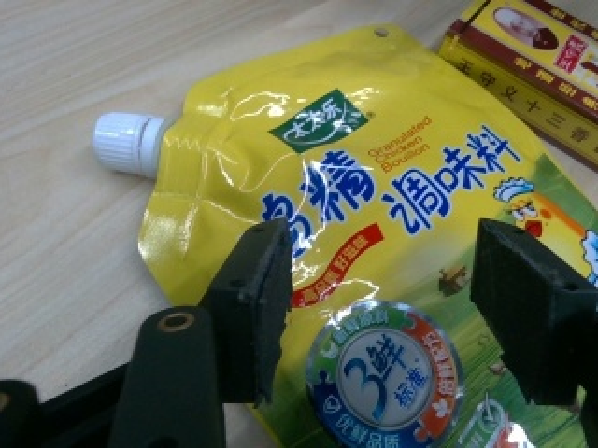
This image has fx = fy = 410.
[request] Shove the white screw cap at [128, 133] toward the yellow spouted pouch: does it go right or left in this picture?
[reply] right
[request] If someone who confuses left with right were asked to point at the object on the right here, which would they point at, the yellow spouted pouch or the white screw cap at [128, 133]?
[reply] the white screw cap
